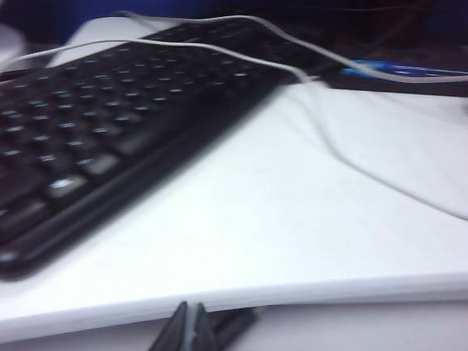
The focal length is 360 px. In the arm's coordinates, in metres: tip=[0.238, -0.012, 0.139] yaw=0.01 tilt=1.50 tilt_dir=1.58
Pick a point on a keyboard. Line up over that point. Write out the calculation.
Keyboard: pixel (84, 125)
Going straight down, the gripper lands: below the image
Gap right in the image: about -0.081 m
Gap up in the image: about 0.141 m
Image right, in the arm's axes = (cos(yaw), sin(yaw)) = (cos(0.01), sin(0.01)) = (1.000, 0.010)
Image up, in the arm's axes = (-sin(yaw), cos(yaw)) = (-0.010, 1.000)
Move = gap right * image right + gap up * image up = -0.081 * (1.000, 0.010) + 0.141 * (-0.010, 1.000) = (-0.082, 0.140) m
New position = tip + move = (0.238, -0.012) + (-0.082, 0.140) = (0.156, 0.128) m
Distance to move = sqrt((-0.082)^2 + 0.140^2) = 0.162 m
Lined up before moving (within 0.02 m)? 0.162 >= 0.02, so no
